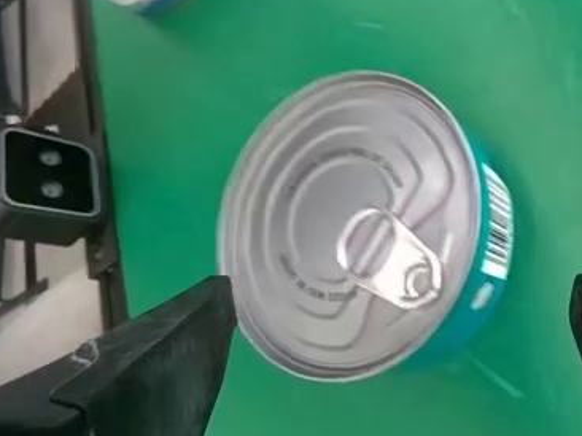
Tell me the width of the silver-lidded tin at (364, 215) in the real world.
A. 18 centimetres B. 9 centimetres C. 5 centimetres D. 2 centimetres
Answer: B
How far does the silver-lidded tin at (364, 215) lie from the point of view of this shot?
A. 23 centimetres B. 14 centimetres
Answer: B
